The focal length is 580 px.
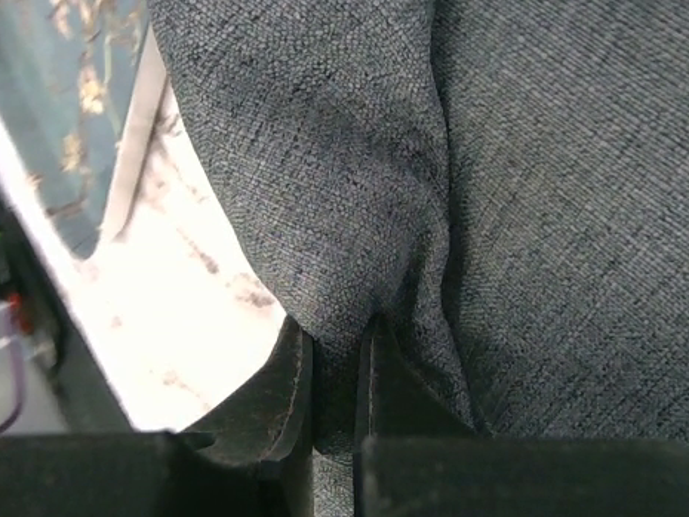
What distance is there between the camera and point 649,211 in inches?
4.10

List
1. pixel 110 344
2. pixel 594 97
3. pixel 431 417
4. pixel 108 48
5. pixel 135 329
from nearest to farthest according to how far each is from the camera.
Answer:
1. pixel 431 417
2. pixel 594 97
3. pixel 108 48
4. pixel 135 329
5. pixel 110 344

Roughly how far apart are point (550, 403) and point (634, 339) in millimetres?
27

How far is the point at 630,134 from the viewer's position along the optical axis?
103mm

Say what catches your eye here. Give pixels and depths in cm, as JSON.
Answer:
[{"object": "cloth", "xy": [603, 116], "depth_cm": 10.6}]

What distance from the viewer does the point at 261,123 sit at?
4.53 inches

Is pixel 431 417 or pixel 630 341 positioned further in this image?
pixel 630 341

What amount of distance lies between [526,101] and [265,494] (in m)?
0.10

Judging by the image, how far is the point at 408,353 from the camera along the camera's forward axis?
0.439 ft

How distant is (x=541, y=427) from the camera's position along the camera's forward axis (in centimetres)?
13.3

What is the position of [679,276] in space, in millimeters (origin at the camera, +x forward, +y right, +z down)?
(103, 61, 3)

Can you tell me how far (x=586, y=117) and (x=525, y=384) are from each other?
2.43 inches

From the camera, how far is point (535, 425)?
13.4cm

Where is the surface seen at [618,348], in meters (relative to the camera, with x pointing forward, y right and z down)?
(0.115, 0.056, 0.018)

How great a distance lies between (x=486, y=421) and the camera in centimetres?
14.4

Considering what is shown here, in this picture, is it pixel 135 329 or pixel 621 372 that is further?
pixel 135 329

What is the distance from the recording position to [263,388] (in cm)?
9.7
